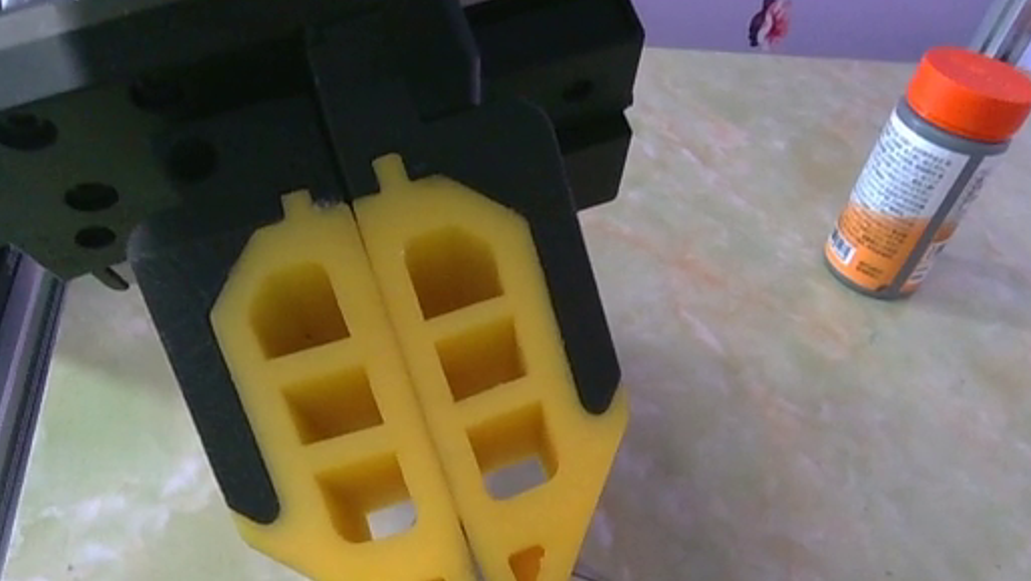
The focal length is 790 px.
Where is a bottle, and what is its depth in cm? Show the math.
Pixel: (957, 117)
Endpoints: (874, 145), (971, 198)
Span in the image = sqrt((971 - 874)**2 + (198 - 145)**2) = 111 px
Physical span ~ 5.0 cm
Depth = focal length * physical span / span in the image = 790 * 5.0 / 111 = 35.6 cm
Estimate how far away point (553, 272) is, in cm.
9.7
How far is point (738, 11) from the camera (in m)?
0.657
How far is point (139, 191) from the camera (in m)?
0.108
